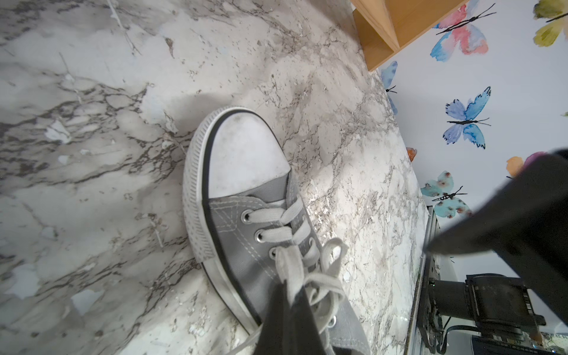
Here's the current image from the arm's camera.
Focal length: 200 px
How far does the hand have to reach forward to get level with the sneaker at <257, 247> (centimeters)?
3.9 centimeters
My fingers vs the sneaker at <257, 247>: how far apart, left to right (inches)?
left: 0.8 inches
